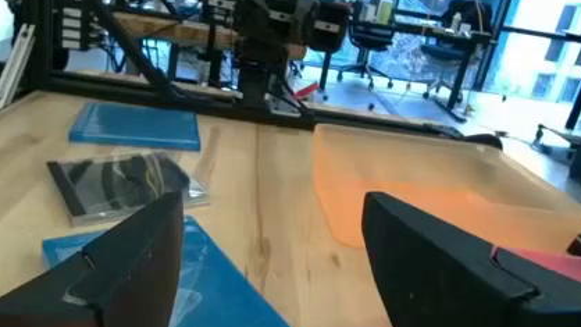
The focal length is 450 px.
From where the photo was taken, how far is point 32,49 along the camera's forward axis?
0.668 meters

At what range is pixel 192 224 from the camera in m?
0.433

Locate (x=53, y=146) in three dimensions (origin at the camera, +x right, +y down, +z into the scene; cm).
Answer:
(-29.1, -2.0, 52.6)

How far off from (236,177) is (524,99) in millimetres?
4185

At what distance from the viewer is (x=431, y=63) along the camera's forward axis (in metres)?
3.801

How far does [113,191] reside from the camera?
18.07 inches

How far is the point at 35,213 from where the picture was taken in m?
0.394

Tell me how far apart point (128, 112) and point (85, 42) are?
161 mm

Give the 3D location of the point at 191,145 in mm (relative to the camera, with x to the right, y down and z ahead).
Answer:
(-136, -25, 605)

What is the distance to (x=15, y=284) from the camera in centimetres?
31.3

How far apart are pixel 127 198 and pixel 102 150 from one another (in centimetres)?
12.2

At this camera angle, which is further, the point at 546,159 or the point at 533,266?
the point at 546,159

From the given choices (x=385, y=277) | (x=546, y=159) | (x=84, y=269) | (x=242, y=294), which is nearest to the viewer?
(x=84, y=269)

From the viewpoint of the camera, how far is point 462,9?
3682mm

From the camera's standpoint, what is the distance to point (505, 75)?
404.9cm

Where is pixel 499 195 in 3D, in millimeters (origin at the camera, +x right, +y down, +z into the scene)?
(260, 39, 600)

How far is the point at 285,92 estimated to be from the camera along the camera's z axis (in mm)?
775

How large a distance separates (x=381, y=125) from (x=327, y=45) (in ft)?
0.894

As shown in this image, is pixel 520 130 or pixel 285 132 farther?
pixel 520 130

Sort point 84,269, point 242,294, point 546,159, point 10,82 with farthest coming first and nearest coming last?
point 546,159 → point 10,82 → point 242,294 → point 84,269

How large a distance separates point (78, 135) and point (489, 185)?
540mm

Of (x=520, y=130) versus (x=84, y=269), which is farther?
(x=520, y=130)

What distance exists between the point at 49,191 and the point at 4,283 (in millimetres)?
139
